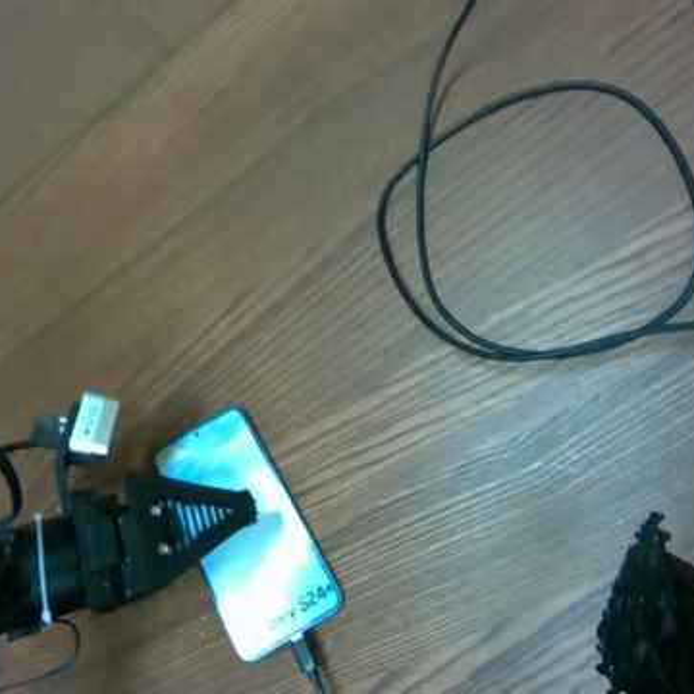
How should I move, left or right, to get my gripper in line with the phone? -> Left
How far in front of the end effector tip, along its axis, is the phone? [centimetres] -> 24.9 cm
Wrist camera view: which way, up or down, to aim the gripper at the phone? -> Down
